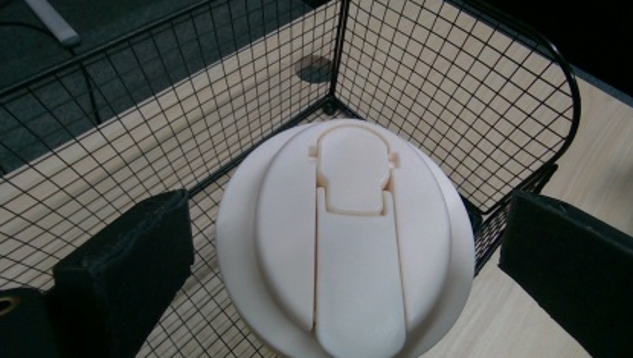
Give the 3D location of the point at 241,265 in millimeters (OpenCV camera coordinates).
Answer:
(-21, 25, 95)

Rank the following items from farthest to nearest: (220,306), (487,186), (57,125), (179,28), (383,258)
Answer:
(179,28) → (57,125) → (487,186) → (220,306) → (383,258)

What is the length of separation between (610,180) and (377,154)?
0.375 m

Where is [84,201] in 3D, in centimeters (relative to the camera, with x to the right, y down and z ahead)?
(-21.2, 2.1, 30.1)

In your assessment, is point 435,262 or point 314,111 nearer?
point 435,262

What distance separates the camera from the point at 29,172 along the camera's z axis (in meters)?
0.310

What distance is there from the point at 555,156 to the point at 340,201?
19.5 cm

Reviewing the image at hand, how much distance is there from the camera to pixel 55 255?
275mm

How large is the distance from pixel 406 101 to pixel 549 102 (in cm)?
17.6

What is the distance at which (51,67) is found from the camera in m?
0.151

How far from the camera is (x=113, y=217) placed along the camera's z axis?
0.297 metres

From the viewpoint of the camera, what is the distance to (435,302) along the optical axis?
0.289 ft

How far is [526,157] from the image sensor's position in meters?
0.354

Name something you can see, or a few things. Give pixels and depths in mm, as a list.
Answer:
- white-lidded cup [345,249]: 89 mm

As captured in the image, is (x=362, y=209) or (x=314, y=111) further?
(x=314, y=111)

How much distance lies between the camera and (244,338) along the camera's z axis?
250 millimetres

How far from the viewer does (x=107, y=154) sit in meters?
0.326

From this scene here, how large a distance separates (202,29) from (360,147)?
1.493 meters
